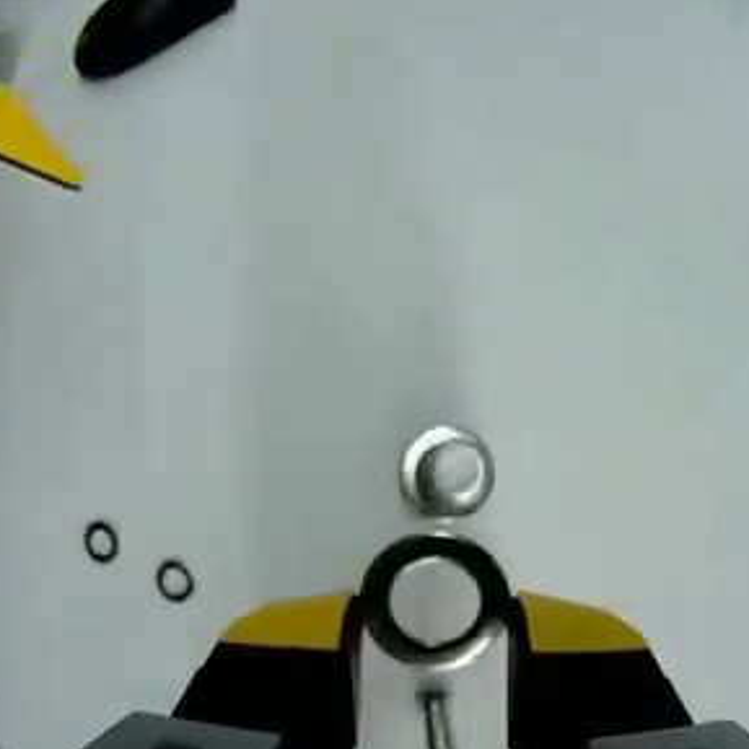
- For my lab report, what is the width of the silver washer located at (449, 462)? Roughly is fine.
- 4 cm.
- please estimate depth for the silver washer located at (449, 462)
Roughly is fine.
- 21 cm.
